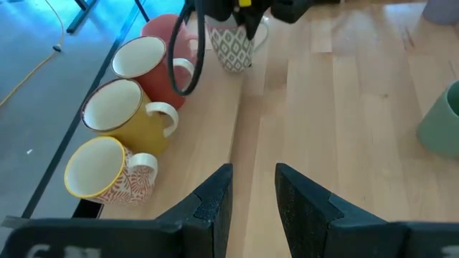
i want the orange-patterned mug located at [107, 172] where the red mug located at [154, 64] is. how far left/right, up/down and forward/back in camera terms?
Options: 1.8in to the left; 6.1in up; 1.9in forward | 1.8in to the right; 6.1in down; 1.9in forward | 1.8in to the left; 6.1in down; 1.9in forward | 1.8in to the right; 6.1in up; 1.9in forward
1.8in to the right; 6.1in up; 1.9in forward
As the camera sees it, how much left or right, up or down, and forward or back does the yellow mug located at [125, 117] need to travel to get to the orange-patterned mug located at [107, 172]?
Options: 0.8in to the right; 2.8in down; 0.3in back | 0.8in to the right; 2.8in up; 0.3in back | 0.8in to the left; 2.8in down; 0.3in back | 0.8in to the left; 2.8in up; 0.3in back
0.8in to the left; 2.8in down; 0.3in back
